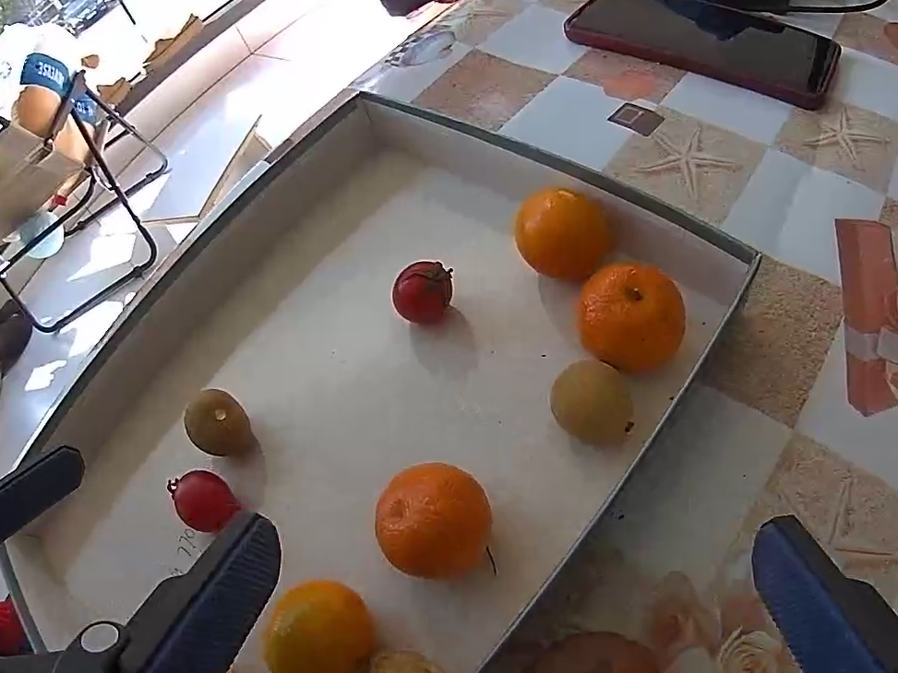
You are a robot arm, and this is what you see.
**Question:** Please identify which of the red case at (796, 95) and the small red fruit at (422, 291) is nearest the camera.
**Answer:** the small red fruit

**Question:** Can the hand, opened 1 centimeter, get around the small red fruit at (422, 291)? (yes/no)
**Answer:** no

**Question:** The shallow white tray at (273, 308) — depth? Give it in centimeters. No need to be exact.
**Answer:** around 24 centimeters

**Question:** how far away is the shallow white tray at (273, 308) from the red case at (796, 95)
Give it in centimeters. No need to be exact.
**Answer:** around 28 centimeters

